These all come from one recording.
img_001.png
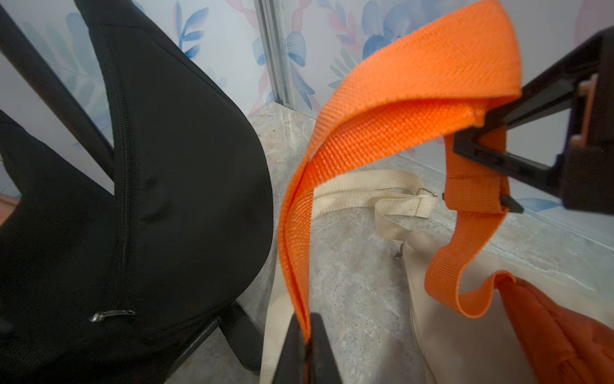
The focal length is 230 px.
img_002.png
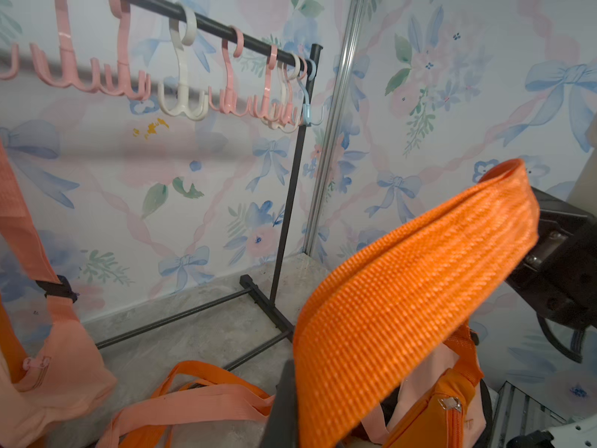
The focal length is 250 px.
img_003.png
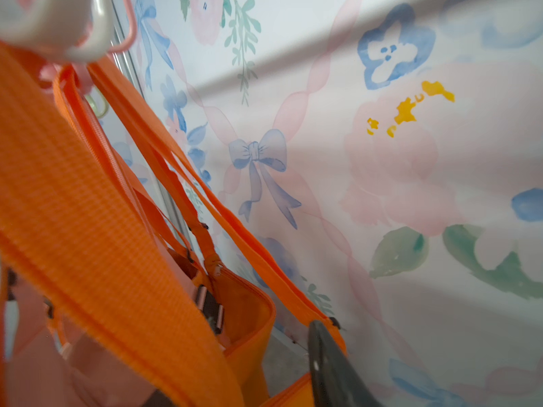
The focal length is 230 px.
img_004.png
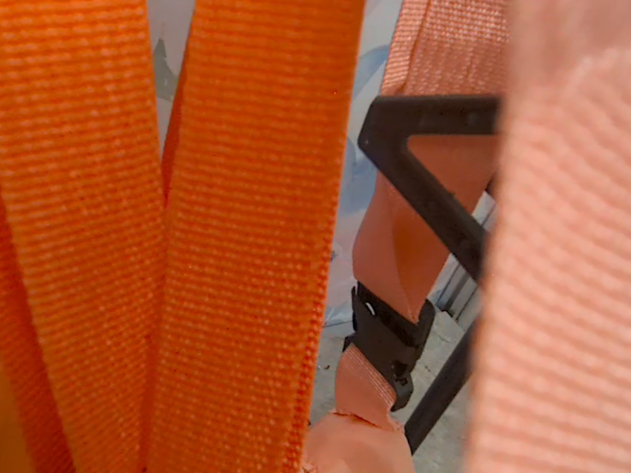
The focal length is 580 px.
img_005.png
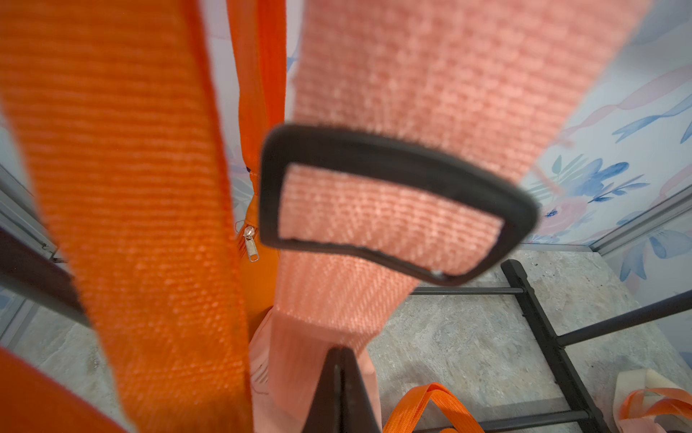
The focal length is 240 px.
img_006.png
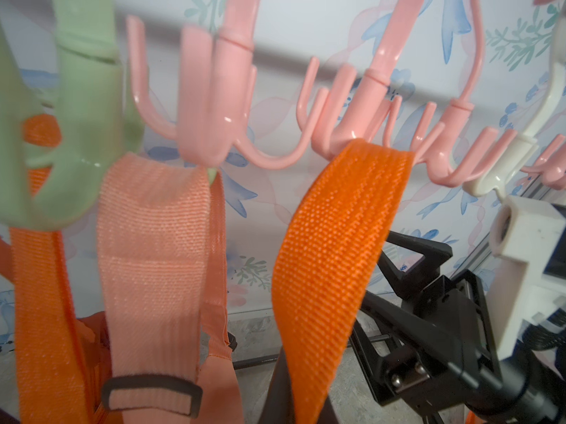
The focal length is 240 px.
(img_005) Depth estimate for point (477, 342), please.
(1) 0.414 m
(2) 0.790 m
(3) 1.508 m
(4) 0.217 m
(1)
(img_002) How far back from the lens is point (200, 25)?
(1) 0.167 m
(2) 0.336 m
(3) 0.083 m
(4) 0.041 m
(2)
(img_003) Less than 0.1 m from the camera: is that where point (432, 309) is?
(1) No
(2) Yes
(1)
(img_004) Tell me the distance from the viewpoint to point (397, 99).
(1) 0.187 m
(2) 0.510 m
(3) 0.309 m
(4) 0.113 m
(1)
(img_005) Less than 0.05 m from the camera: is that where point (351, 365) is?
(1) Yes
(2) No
(2)
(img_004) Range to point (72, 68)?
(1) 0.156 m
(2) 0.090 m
(2)
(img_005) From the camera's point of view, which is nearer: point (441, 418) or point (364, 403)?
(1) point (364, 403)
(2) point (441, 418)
(1)
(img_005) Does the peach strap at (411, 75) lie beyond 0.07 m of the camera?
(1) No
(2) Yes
(1)
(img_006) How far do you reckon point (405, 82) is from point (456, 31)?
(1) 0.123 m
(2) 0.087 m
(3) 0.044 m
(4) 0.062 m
(2)
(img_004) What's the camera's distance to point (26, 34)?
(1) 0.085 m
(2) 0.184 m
(1)
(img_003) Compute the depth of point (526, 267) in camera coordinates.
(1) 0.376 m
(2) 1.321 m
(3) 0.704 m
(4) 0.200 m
(4)
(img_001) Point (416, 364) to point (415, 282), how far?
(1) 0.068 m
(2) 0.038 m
(1)
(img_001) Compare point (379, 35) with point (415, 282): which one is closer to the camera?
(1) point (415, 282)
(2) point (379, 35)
(1)
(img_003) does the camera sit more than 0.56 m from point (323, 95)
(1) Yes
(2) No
(2)
